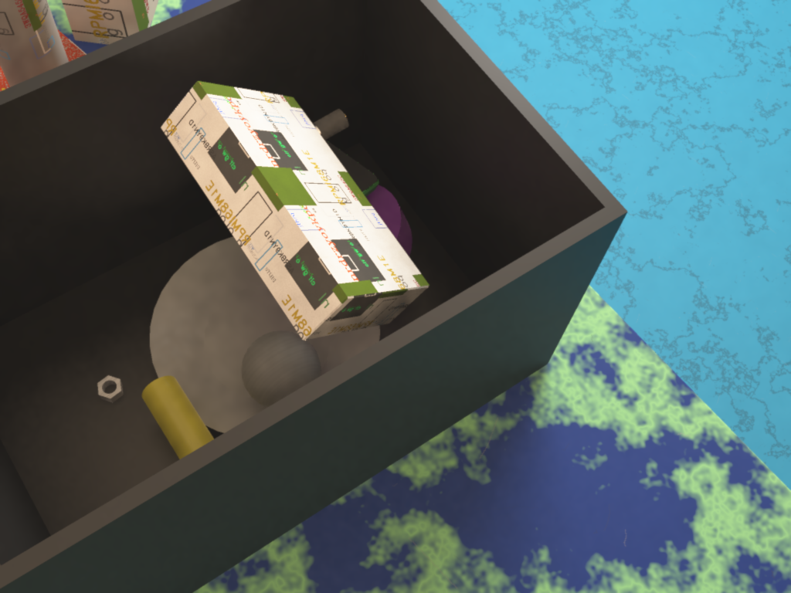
Give me the depth of the spot at x=688, y=264. About 159.4 cm
Out of the cylinder @ x=176, y=415 and the box @ x=293, y=210, which one is the farther away? The cylinder
Say whether the spot at x=750, y=160 sits closer to the lens than the spot at x=297, y=526 does. No
how far away is the nut @ x=106, y=384 from the camera in this shot About 69.5 cm
